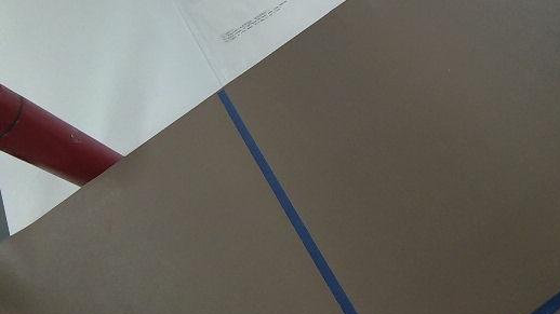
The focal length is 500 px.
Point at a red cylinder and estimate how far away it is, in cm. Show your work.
Location: (43, 148)
Edge pixels: (34, 165), (61, 120)
Size in pixels = √((61 - 34)² + (165 - 120)²) = 52 px
Physical size ≈ 6.1 cm
Distance from the camera = focal length × physical size / size in pixels = 500 × 6.1 / 52 = 58.7 cm
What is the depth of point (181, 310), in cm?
49.4
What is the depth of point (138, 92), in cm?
80.2
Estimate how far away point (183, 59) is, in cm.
80.4
